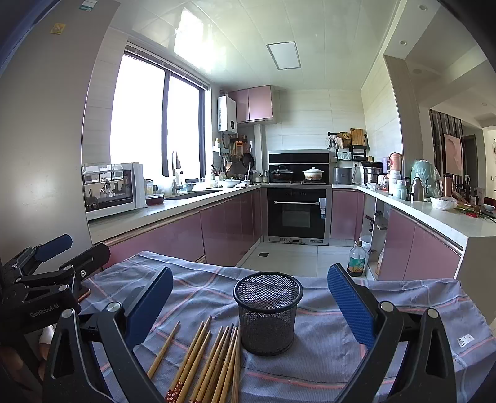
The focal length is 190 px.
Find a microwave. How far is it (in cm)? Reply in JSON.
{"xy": [112, 189], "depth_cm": 74.6}
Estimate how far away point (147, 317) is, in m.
0.075
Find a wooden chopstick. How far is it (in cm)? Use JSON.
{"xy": [159, 357], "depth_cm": 19.4}
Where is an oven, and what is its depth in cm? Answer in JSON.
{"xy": [297, 217], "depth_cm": 241.6}
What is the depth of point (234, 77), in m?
2.121
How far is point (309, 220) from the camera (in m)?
2.369
